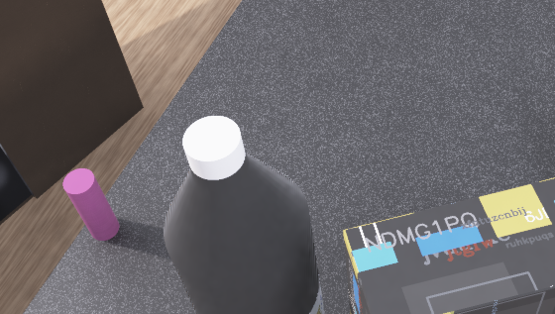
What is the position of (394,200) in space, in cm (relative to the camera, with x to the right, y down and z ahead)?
(11.2, 4.2, 72.1)

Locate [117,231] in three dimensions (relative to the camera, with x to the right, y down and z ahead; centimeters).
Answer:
(-15.7, 7.3, 73.6)

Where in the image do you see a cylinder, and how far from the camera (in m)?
(91, 204), 0.686 m

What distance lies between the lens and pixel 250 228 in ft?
1.336

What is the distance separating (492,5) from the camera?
2.850 ft

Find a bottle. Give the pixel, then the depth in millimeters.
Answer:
(251, 273), 417 millimeters

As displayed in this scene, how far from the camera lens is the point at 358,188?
0.735 metres

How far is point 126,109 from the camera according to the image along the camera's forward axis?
182.8 cm

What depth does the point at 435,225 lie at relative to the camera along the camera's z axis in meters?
0.359

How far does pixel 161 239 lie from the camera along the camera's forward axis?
725 mm

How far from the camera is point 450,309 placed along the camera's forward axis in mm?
331

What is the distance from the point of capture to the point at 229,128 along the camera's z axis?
388mm
